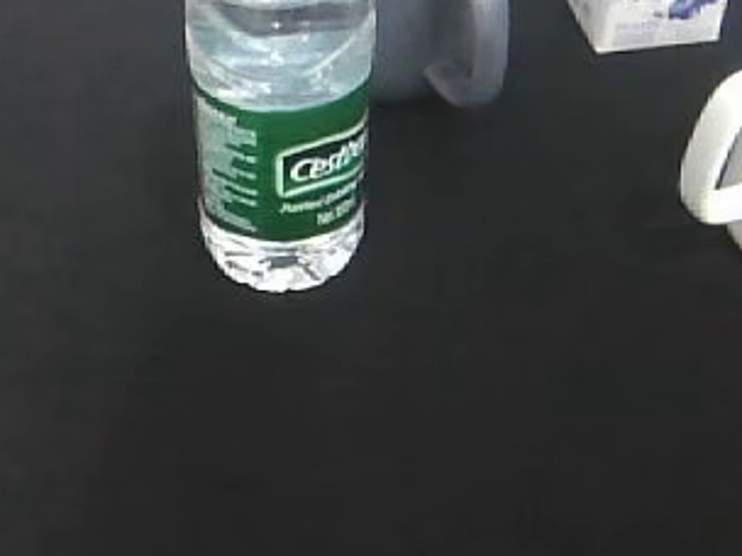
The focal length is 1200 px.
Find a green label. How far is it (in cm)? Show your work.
Pixel: (284, 167)
Edge pixels: (202, 164), (365, 161)
Size in the image = √((365 - 202)² + (164 - 161)²) = 163 px
True size ≈ 5.3 cm
Depth = focal length × true size / size in the image = 1200 × 5.3 / 163 = 39.0 cm
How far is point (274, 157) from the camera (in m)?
0.37
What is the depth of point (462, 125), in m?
0.49
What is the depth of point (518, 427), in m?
0.37
